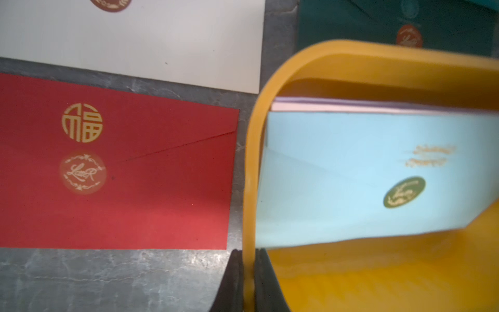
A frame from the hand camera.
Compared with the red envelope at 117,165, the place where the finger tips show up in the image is lower.
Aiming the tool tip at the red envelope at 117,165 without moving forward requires 10 cm to the left and 3 cm up.
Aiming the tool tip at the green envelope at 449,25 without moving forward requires 20 cm to the right and 12 cm up.
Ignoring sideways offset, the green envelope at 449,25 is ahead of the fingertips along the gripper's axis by 15 cm.
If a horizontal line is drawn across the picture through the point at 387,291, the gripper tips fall above it.
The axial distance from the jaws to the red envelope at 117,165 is 5 cm.
